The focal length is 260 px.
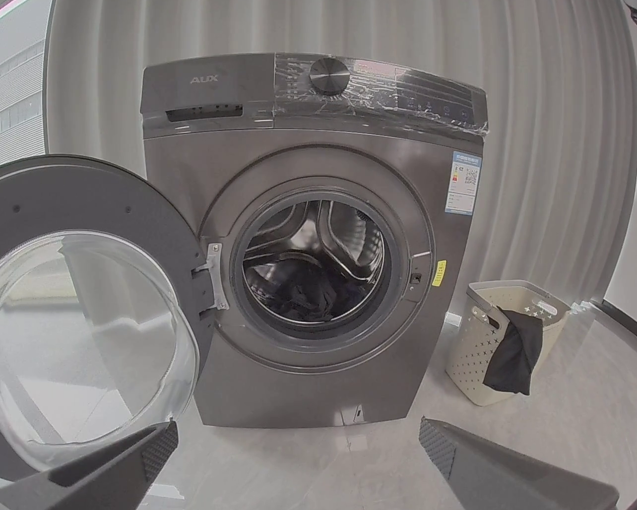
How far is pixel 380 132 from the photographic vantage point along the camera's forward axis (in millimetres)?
399

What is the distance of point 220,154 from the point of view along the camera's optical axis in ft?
1.244

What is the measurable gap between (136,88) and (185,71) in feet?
2.172

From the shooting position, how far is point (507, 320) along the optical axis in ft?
2.018

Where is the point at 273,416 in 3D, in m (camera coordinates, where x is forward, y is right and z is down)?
(0.578, -0.112, 0.416)

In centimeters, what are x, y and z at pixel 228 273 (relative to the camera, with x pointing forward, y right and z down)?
(44.7, -16.1, 3.0)

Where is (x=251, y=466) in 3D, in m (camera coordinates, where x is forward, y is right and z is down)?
(0.492, -0.158, 0.519)

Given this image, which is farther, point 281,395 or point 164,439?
point 281,395

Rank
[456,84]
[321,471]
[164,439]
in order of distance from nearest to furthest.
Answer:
[164,439] → [456,84] → [321,471]

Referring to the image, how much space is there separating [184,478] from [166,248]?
0.567 metres

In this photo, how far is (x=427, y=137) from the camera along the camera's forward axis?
16.14 inches

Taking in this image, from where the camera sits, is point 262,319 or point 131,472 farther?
point 262,319

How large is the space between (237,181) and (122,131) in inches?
29.26

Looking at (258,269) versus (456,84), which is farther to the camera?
(258,269)

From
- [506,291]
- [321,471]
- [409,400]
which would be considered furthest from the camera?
[506,291]

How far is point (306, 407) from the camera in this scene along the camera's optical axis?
1.896ft

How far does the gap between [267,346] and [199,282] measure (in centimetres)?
21.2

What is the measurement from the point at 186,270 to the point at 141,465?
33.6 cm

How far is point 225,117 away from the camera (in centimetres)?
36.1

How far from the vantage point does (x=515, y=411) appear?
2.207 feet

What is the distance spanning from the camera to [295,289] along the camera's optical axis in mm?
658

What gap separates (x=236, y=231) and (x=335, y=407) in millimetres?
498

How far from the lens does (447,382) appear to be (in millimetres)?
822
